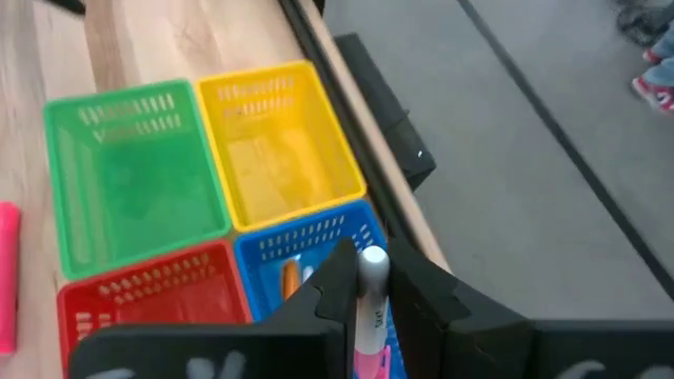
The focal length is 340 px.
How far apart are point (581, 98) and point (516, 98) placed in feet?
1.327

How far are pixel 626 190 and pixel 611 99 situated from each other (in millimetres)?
557

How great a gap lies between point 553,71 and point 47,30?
211.3 cm

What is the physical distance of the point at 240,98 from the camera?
1.100ft

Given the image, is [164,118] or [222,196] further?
[164,118]

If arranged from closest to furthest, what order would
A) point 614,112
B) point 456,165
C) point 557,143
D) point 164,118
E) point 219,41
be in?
point 164,118 → point 219,41 → point 456,165 → point 557,143 → point 614,112

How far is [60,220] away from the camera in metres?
0.238

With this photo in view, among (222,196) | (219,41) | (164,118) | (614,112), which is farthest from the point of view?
(614,112)

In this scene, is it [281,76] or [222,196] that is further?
[281,76]

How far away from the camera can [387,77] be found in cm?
157.2

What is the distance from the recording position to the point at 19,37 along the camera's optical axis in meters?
0.356

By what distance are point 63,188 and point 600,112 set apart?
7.213ft

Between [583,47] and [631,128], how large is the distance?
0.557 m

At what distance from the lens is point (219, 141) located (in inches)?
13.29

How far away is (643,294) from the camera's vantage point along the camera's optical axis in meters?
1.350

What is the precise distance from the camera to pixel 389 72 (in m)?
1.591

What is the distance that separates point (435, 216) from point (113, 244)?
1.176 metres

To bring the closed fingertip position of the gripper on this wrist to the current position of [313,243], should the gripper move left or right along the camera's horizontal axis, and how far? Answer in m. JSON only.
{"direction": "left", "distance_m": 0.033}

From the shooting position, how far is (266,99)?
1.147 ft

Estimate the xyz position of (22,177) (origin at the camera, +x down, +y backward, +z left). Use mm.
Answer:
(-12, -301, 280)

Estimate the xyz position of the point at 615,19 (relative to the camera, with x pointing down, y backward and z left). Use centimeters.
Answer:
(-107.7, -212.3, -173.7)

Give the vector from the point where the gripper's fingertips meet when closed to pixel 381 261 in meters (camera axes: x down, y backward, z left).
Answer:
(0.001, 0.015, -0.001)

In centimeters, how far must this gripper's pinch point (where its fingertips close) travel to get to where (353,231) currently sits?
19.9

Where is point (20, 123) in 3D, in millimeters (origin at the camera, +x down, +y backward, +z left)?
(-64, -320, 299)

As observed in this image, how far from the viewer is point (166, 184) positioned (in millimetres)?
321

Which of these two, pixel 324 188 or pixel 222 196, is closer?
pixel 222 196

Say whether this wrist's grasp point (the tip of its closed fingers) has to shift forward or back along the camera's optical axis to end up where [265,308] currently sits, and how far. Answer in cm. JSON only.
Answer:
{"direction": "forward", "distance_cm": 17.2}
